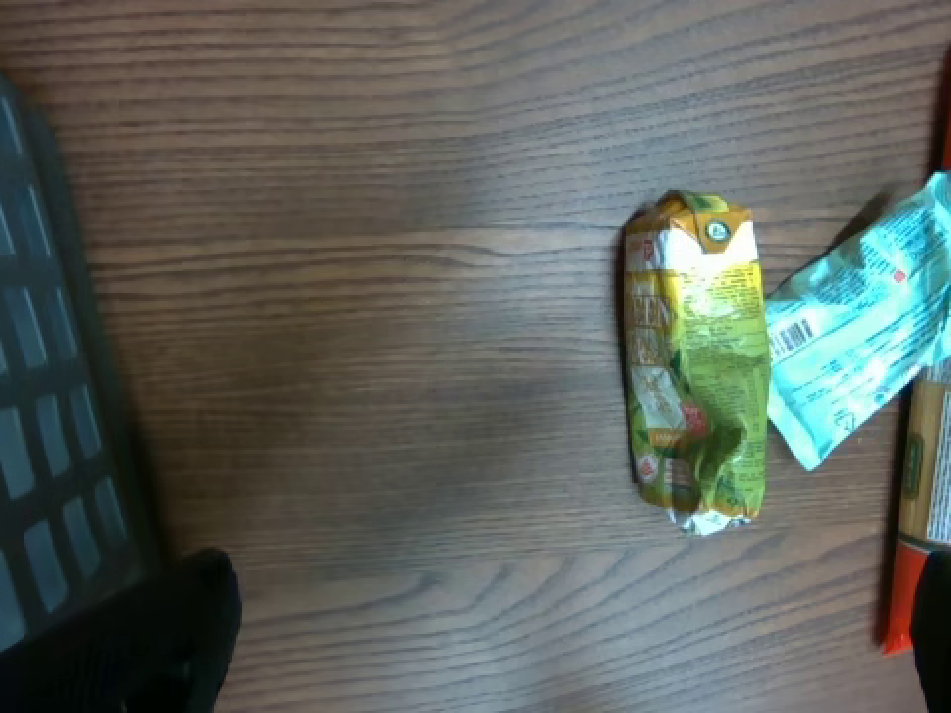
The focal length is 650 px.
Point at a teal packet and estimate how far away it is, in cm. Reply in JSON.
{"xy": [894, 304], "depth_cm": 29.6}
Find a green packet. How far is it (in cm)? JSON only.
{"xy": [696, 347], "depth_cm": 25.9}
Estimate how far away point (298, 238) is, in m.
0.282
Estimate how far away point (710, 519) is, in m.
0.274
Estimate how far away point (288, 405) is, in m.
0.290
